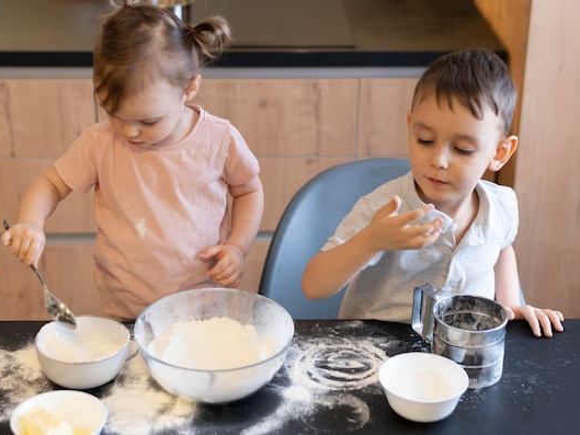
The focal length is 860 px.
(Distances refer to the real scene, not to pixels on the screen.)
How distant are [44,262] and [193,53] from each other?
123cm

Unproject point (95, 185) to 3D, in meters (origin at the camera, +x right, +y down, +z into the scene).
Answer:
(-0.35, -0.06, 1.52)

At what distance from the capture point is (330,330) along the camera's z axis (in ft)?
4.13

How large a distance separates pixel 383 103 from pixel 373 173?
64cm

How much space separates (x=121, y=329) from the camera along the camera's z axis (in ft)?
3.87

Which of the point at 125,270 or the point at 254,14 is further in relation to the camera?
the point at 254,14

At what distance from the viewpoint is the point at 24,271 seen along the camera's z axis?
2.40 metres

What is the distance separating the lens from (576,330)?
1.28m

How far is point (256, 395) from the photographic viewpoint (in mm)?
1098

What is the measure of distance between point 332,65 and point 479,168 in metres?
1.05

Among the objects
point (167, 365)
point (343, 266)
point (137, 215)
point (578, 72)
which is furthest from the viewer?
point (578, 72)

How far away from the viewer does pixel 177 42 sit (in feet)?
4.47

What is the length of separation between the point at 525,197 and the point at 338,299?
83cm

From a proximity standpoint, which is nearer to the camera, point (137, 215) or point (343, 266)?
point (343, 266)

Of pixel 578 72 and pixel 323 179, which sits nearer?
pixel 323 179

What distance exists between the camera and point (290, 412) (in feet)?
3.50

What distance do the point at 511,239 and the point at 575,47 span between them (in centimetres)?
91

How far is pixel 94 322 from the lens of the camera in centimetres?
120

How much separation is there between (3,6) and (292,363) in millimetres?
1774

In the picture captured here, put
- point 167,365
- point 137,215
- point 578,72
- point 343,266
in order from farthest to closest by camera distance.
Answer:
point 578,72 > point 137,215 > point 343,266 > point 167,365

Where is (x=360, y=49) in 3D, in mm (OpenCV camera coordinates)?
(183, -438, 2240)

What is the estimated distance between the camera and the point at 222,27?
1.38 meters

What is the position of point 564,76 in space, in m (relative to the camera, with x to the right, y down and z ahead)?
(0.69, -0.36, 2.16)
